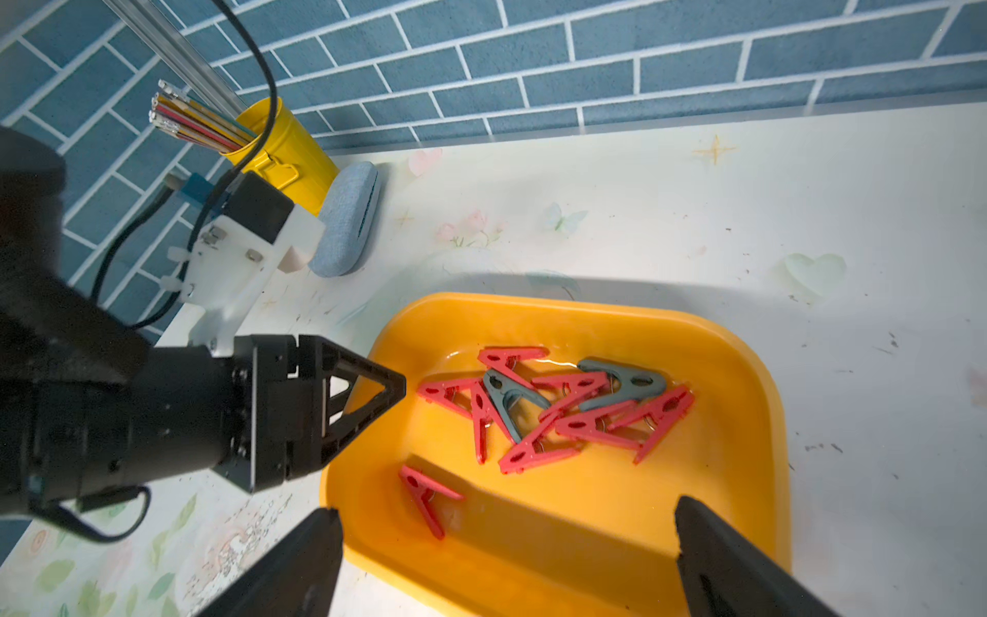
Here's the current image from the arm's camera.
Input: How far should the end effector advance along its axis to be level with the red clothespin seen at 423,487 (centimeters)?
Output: About 11.3cm, forward only.
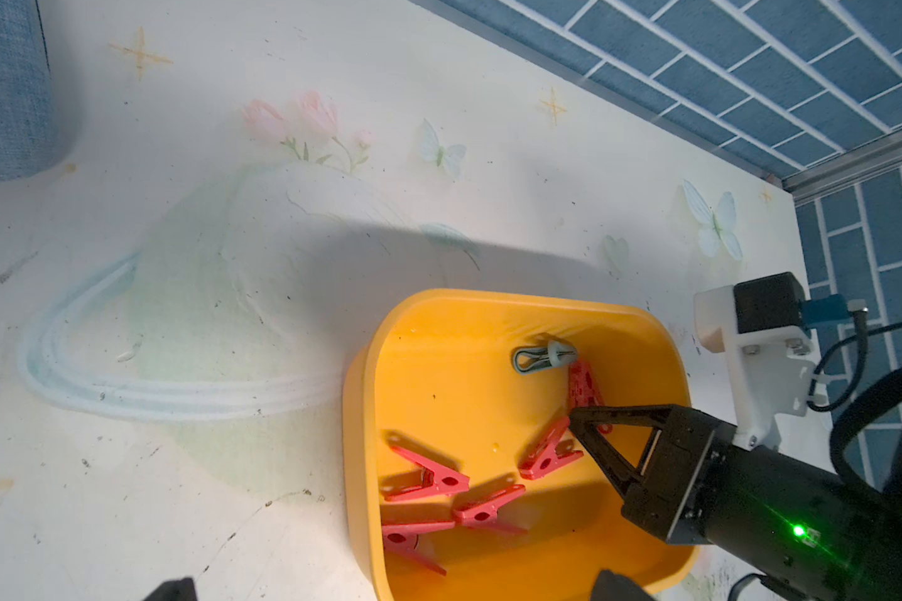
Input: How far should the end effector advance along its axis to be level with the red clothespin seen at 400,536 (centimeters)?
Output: About 10.7cm, forward only.
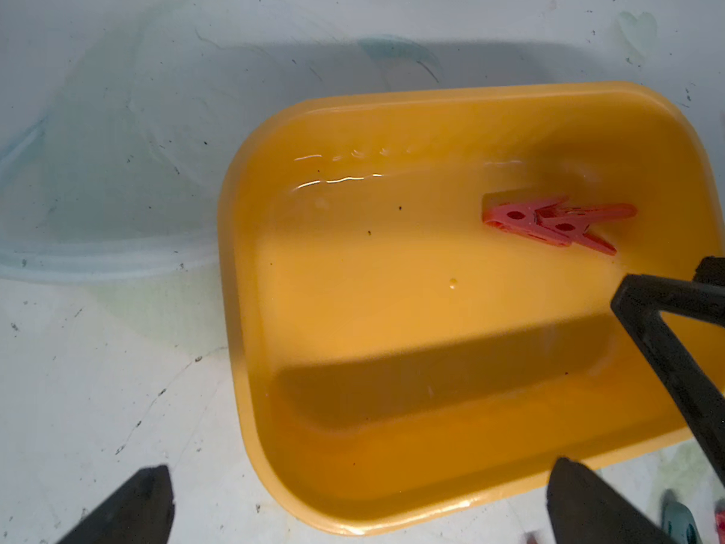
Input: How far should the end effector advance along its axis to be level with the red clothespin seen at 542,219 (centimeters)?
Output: About 15.5cm, forward only.
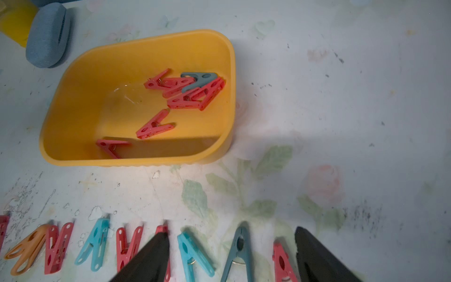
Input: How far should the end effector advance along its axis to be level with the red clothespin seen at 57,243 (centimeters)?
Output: About 7.0cm, forward only.
